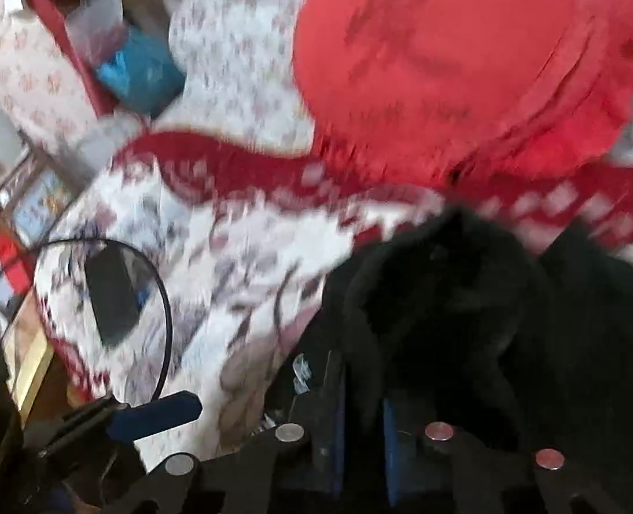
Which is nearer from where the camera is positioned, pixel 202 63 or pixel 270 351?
pixel 270 351

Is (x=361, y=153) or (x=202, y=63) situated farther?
(x=202, y=63)

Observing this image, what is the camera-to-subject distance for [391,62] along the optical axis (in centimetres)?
29.3

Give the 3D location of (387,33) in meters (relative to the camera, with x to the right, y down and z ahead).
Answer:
(0.062, -0.214, 0.287)

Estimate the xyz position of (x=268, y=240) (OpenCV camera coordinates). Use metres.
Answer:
(-0.048, -0.017, 0.357)

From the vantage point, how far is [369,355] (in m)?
0.10

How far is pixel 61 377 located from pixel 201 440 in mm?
592

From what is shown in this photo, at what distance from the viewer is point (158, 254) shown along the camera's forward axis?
514 mm

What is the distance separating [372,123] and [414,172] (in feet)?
0.21

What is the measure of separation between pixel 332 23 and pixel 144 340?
41.4cm

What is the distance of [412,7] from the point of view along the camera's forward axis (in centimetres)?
26.3

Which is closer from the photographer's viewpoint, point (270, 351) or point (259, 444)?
point (259, 444)

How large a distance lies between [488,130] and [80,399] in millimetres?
811

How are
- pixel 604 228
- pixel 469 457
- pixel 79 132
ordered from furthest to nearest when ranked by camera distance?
pixel 79 132 → pixel 604 228 → pixel 469 457

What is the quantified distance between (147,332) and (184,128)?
0.41 m

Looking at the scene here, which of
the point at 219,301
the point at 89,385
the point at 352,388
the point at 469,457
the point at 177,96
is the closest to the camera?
the point at 469,457

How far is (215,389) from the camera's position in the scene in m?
0.26

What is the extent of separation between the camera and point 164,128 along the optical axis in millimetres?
664

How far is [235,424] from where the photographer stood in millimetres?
234

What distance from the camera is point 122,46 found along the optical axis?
0.78m

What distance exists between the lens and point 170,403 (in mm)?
177

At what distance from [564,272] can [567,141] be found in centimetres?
16.5

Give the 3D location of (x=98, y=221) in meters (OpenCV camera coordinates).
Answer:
(-0.380, -0.065, 0.532)
